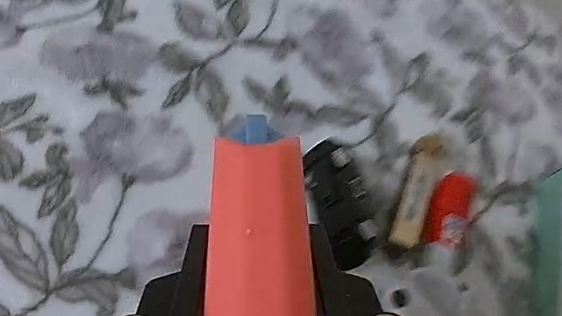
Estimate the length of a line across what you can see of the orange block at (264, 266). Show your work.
Physical size ≈ 2.0 cm
Edge pixels: (206, 266), (311, 266)
Size in the image = 311 - 206 = 105 px
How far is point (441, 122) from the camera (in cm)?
32.2
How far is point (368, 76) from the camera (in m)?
0.33
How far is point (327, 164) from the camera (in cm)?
26.0
